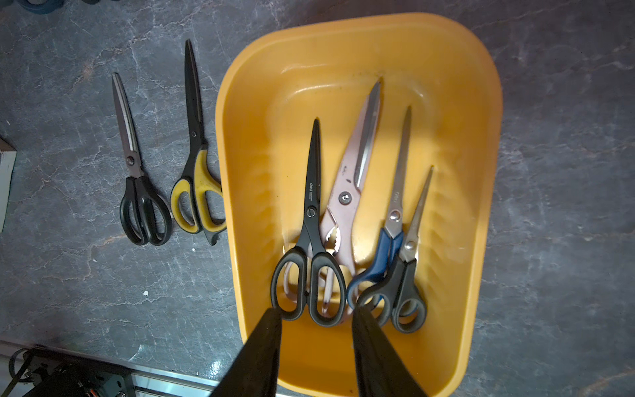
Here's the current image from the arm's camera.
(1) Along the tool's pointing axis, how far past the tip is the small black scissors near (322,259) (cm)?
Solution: 9.6cm
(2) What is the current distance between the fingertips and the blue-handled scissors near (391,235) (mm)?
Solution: 126mm
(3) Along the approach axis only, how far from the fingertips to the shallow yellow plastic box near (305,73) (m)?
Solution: 0.135m
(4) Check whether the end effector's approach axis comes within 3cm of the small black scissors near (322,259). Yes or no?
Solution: no
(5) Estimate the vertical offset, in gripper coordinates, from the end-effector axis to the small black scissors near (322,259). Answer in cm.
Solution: 5.2cm down
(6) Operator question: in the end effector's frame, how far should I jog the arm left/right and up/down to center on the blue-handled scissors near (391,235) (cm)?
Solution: 6.8cm to the right, 3.0cm down
